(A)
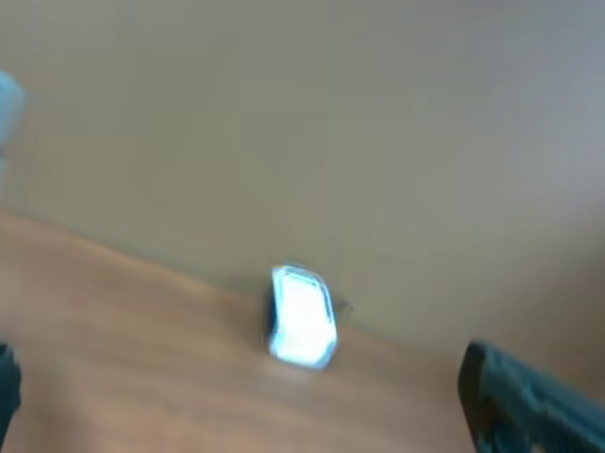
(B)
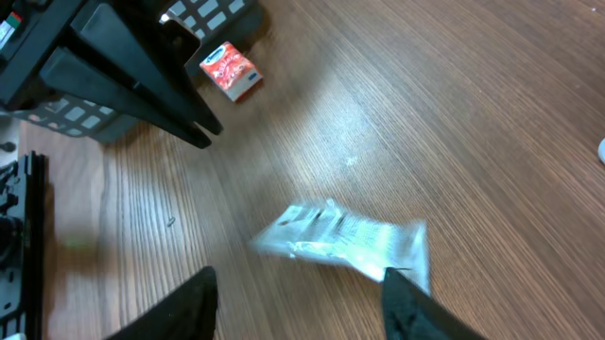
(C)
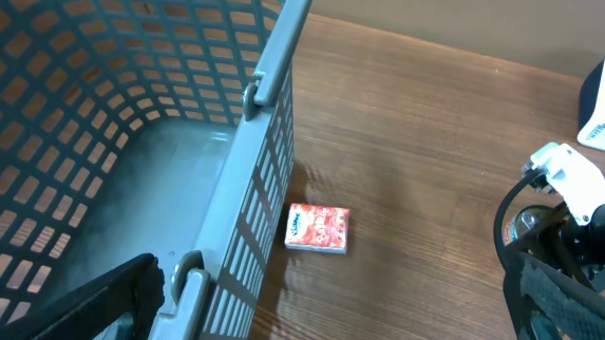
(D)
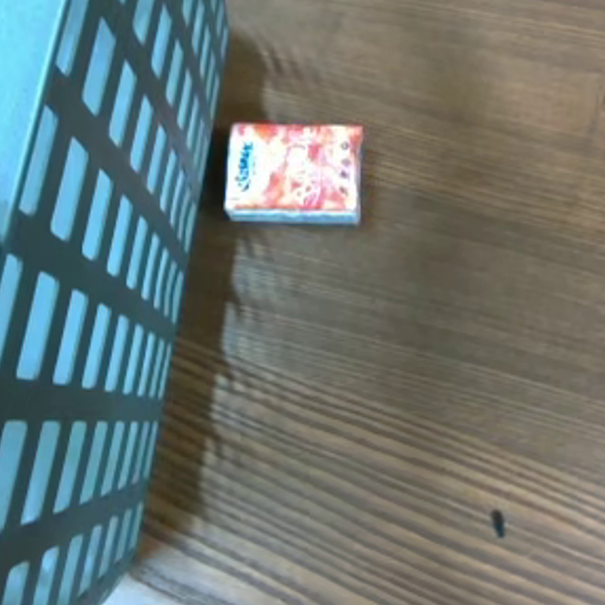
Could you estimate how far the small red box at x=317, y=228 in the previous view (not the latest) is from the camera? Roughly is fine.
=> It's 16in away.
